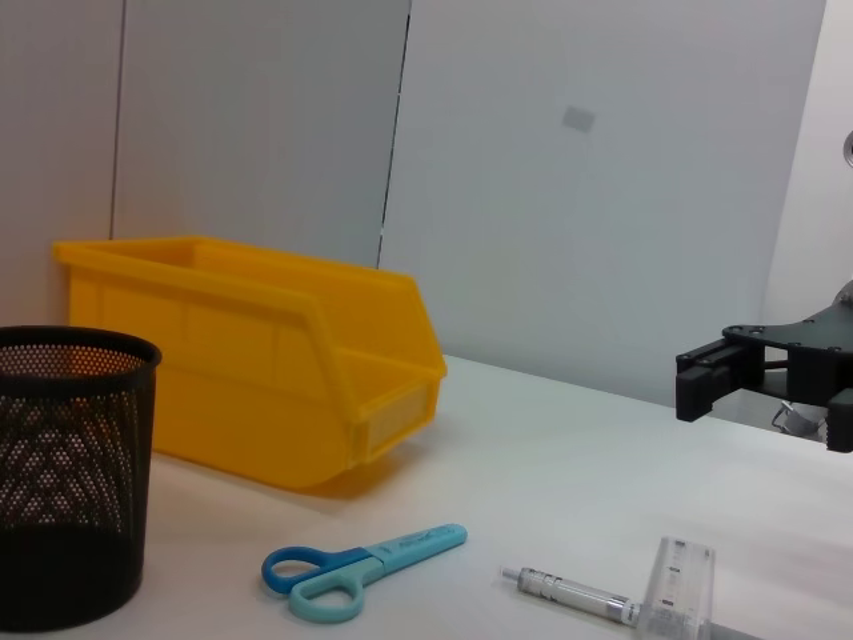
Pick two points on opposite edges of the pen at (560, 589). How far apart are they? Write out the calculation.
Real size ≈ 6.6 cm
Edge pixels: (503, 571), (637, 615)
Apparent size = √((637 - 503)² + (615 - 571)²) = 141 px
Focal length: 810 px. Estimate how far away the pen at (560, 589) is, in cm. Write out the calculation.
Distance = focal length · real size / apparent size = 810 · 6.6 / 141 = 37.9 cm
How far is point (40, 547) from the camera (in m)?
0.315
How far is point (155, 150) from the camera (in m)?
0.569
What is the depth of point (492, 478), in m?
0.541
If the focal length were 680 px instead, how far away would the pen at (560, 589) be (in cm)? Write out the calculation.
Distance = focal length · real size / apparent size = 680 · 6.6 / 141 = 31.8 cm
